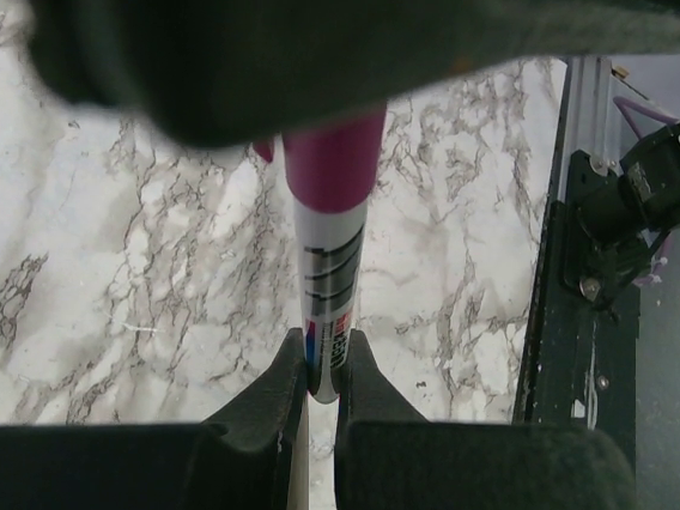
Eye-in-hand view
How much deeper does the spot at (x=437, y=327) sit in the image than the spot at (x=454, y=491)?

About 367 millimeters.

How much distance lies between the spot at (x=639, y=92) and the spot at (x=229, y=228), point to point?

About 679 millimeters.

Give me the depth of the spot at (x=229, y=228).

About 364 millimeters.

